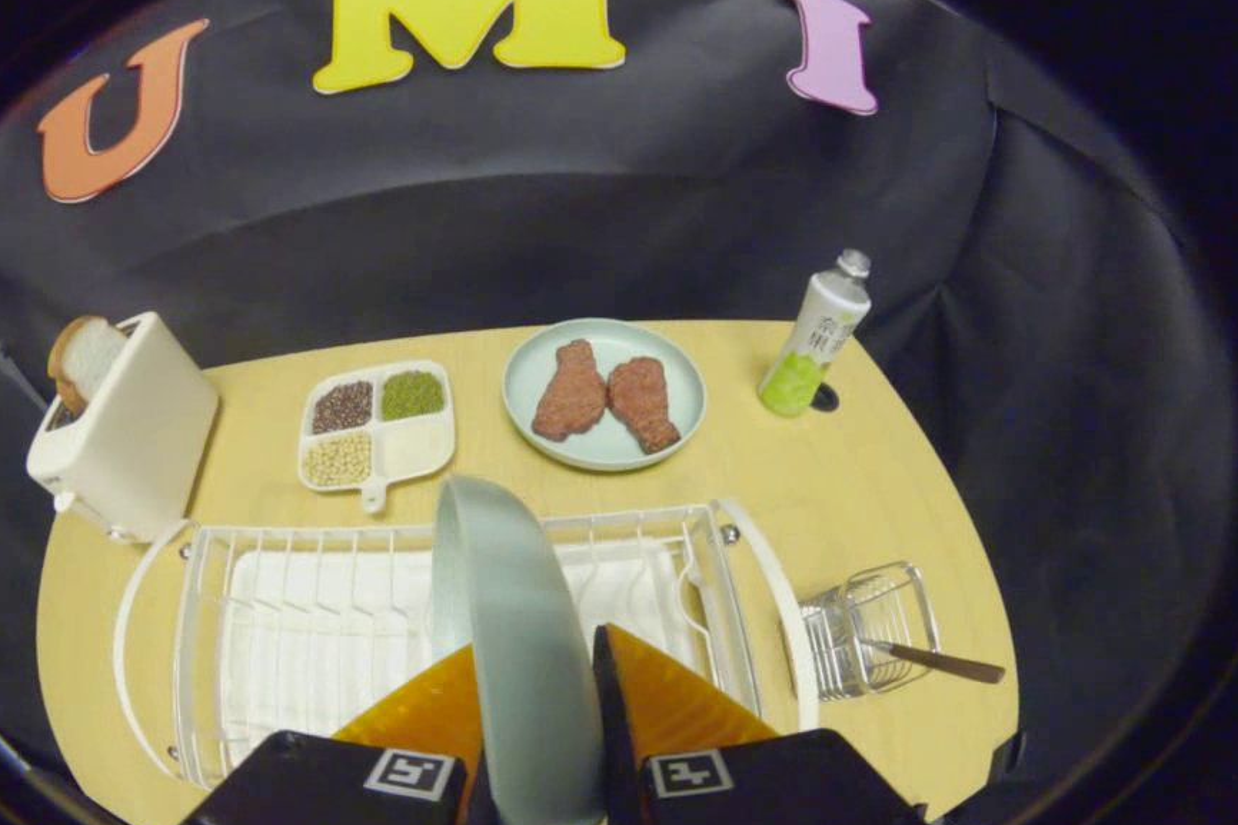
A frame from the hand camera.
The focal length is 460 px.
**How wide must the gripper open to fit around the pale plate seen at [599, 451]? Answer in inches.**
About 8.2 in

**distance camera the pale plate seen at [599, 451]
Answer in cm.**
About 43.3 cm

